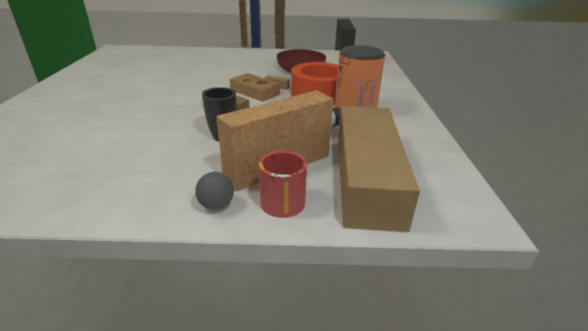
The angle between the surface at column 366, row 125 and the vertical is 90 degrees.
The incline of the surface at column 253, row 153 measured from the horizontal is 90 degrees.
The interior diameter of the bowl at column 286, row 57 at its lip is 11.1 cm.
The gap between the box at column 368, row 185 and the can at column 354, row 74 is 6.5 cm.
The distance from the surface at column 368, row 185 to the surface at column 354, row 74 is 26.7 cm.
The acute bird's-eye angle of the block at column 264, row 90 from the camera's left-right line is 40 degrees.
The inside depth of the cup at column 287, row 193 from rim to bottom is 5.3 cm.
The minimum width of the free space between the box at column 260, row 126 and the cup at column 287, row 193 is 2.3 cm.
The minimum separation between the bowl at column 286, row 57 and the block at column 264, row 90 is 9.0 cm.
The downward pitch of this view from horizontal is 33 degrees.
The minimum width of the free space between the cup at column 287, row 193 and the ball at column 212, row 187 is 2.9 cm.
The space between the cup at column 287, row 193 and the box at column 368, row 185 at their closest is 4.3 cm.
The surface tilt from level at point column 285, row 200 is 90 degrees.
